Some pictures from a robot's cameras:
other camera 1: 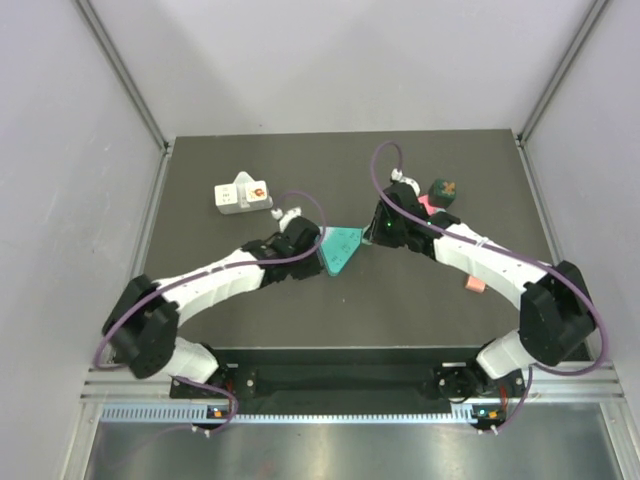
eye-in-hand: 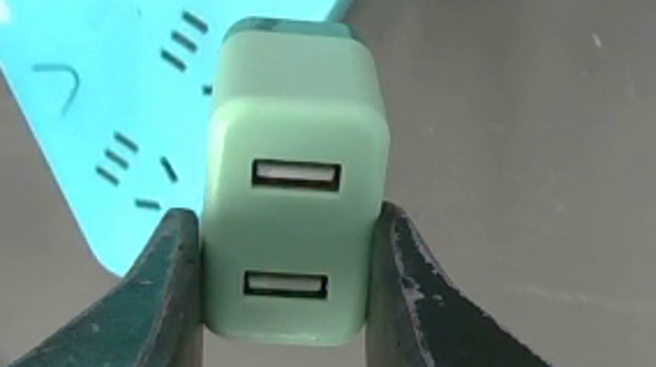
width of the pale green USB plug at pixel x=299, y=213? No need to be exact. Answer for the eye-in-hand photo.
About 25 millimeters.
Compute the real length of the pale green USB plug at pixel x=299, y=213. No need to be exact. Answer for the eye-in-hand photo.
About 51 millimeters.
